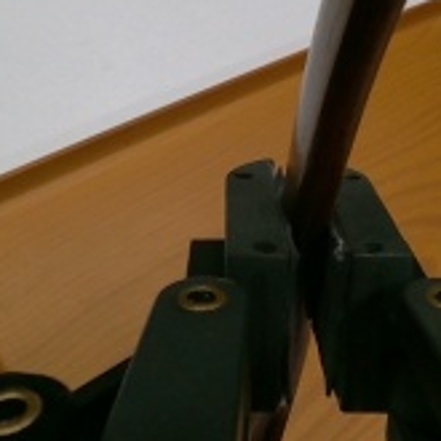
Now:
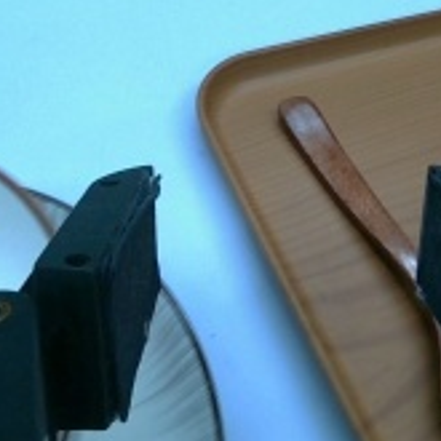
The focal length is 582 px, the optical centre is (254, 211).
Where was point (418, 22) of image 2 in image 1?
[156, 118]
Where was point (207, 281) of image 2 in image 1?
out of view
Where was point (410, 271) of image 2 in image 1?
hidden
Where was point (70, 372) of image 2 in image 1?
on the gripper
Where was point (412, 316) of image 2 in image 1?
out of view
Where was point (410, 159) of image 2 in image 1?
[150, 273]
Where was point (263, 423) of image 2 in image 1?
out of view
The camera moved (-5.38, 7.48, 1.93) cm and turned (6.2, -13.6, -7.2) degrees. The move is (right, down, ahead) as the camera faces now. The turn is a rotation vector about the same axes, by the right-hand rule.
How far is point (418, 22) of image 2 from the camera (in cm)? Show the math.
Same point in image 1: (156, 118)
Lens distortion: small
Corrected for the turn = (156, 118) rotated by (-6.2, 13.6, 7.2) degrees = (303, 180)
Parallax in y = 180 - 22 = 158 px
Pixels from centre = 180 - 211 = -31 px
Depth = (focal length * move down - pixels from centre * move ahead) / parallax = (582 * 7.48 - (-31) * 1.93) / 158 = (4353.36 - (-59.83)) / 158 = 4413.19 / 158 = 27.9 cm
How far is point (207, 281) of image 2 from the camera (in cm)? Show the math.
Same point in image 1: out of view, so can't triangulate
Depth: about 20.2 cm
